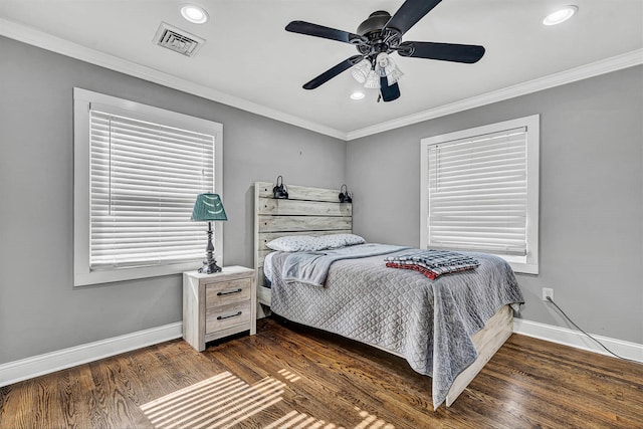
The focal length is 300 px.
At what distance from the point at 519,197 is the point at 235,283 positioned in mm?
2856

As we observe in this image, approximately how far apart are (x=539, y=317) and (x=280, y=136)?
333 centimetres

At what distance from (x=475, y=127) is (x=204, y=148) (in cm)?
287

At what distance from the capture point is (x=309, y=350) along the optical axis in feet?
8.59

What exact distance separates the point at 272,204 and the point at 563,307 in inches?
118

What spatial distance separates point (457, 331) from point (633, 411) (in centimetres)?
109

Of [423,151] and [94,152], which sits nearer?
[94,152]

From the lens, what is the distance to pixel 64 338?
2283 mm

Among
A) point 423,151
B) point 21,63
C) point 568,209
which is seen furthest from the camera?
point 423,151

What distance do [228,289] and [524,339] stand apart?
9.14 ft

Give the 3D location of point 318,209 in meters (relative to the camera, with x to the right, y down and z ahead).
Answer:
(-0.03, -0.07, 4.06)

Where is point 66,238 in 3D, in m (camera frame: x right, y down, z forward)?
(-1.92, 0.18, 2.29)

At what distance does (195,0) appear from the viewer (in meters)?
1.84

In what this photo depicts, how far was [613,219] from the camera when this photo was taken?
2.52 meters

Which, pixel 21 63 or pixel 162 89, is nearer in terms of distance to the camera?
pixel 21 63

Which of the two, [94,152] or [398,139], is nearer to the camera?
[94,152]

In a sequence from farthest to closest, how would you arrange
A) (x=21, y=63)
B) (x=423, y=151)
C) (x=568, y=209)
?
(x=423, y=151)
(x=568, y=209)
(x=21, y=63)

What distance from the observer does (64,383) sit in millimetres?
2070

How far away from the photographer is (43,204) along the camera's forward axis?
2.20 metres

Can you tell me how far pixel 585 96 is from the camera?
2674 millimetres

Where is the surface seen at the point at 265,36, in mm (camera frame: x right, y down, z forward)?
(-403, -1286, 2201)

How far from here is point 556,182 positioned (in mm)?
2797

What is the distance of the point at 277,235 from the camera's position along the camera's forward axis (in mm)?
3539
